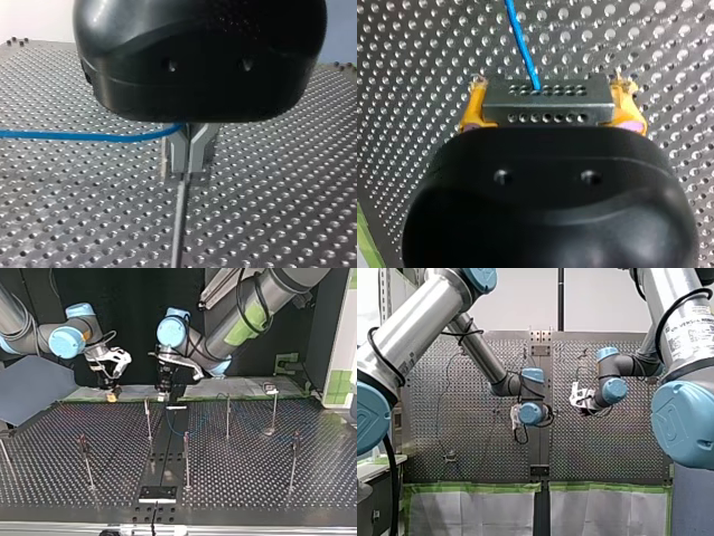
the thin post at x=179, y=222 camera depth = 0.244 m
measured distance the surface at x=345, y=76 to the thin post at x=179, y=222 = 0.672 m
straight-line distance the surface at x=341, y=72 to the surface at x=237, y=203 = 0.571 m
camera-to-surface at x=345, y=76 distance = 0.775 m
